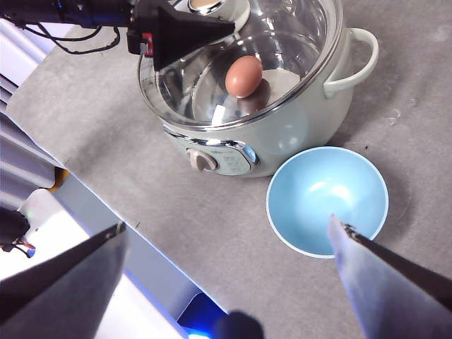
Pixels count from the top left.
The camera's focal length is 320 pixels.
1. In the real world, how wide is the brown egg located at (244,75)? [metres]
0.042 metres
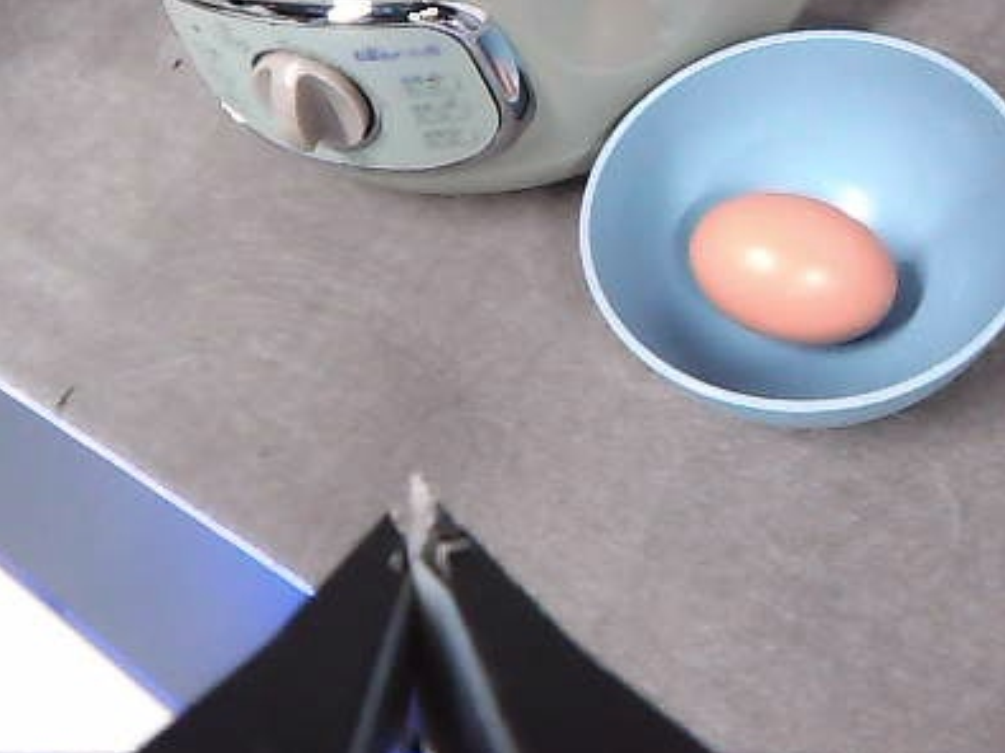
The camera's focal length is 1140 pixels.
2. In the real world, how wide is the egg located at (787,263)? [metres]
0.041 metres
